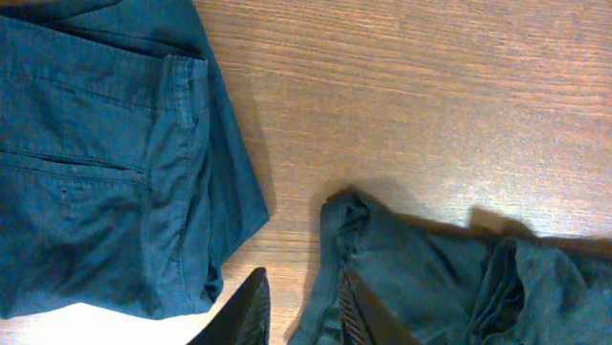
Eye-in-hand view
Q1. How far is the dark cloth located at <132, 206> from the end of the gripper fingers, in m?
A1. 0.23 m.

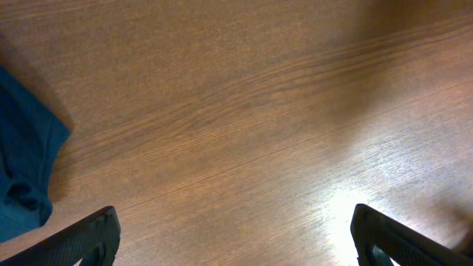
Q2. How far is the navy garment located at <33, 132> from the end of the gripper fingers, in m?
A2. 0.25 m.

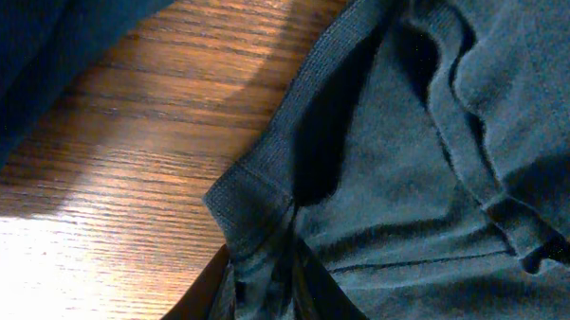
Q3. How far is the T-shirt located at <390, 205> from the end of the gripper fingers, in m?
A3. 0.04 m.

